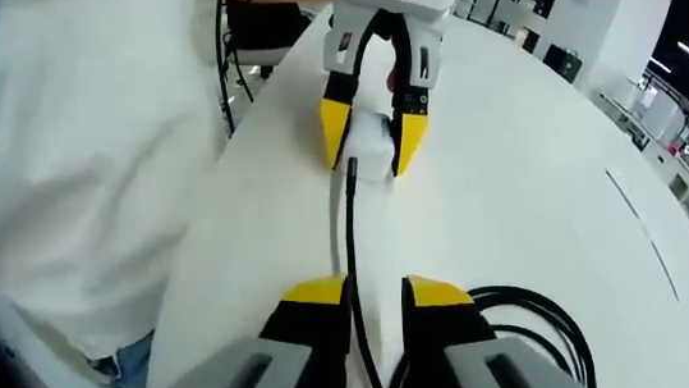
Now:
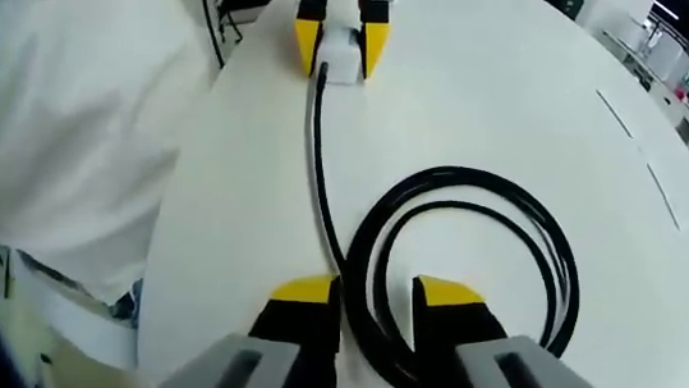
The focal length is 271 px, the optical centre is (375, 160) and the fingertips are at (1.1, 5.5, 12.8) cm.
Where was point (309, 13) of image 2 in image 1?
[339, 93]
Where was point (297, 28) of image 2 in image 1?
[322, 109]
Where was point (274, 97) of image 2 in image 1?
[291, 188]
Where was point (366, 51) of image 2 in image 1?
[400, 148]
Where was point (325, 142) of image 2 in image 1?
[359, 256]
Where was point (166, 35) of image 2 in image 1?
[169, 90]
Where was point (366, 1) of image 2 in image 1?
[401, 85]
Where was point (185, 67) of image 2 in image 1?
[187, 137]
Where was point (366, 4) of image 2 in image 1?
[401, 88]
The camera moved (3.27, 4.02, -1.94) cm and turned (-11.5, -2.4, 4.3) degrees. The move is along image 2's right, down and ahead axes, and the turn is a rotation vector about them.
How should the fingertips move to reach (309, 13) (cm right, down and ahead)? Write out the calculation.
Match in image 1: (339, 93)
Lens distortion: too large to triangulate
Depth by eye: about 20.2 cm
Right of the camera: about -5.6 cm
Down from the camera: about -12.6 cm
Offset = (right, down, depth) - fingertips = (-5.6, -12.6, 20.2) - (1.1, 5.5, 12.8) = (-6.7, -18.1, 7.4) cm
Between the fingers? no
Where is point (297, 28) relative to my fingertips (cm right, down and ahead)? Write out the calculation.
Match in image 1: (322, 109)
Lens distortion: too large to triangulate
Depth by eye: about 20.7 cm
Right of the camera: about -6.8 cm
Down from the camera: about -11.4 cm
Offset = (right, down, depth) - fingertips = (-6.8, -11.4, 20.7) - (1.1, 5.5, 12.8) = (-7.9, -16.9, 7.9) cm
Between the fingers? no
